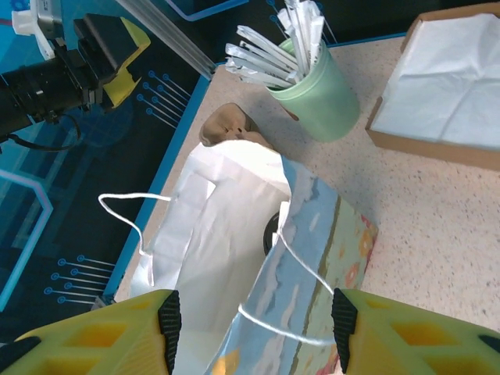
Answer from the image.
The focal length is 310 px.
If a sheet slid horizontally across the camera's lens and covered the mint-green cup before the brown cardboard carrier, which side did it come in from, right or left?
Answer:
Left.
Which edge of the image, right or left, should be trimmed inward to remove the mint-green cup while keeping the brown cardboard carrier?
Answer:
Left.
